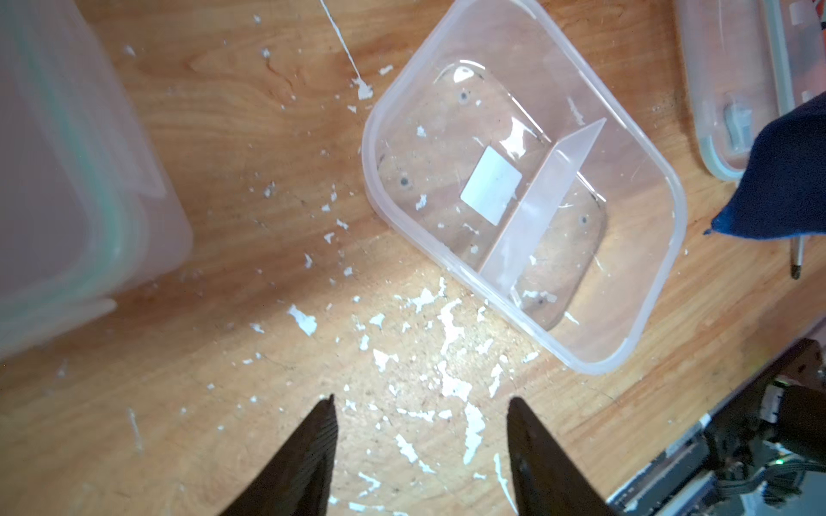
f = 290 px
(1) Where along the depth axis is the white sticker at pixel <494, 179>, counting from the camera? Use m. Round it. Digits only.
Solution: 0.21
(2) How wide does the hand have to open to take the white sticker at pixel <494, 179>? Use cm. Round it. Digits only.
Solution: 4
